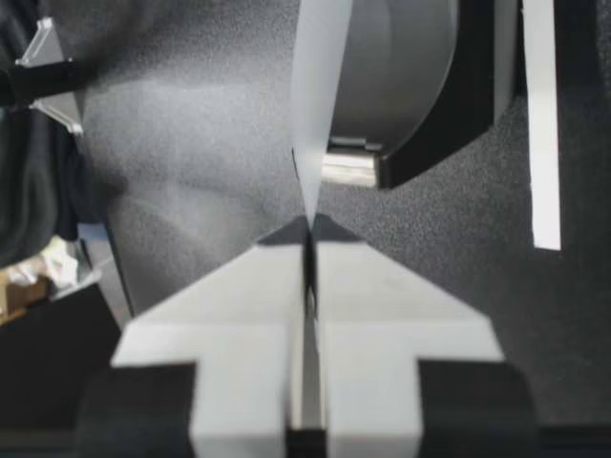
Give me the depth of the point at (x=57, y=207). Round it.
0.74 meters

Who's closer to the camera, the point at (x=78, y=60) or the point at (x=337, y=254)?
The point at (x=337, y=254)

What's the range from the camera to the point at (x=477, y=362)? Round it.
0.06 meters

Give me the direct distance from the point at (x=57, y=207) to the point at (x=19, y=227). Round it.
0.05 meters

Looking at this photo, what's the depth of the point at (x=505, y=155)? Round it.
0.20 meters

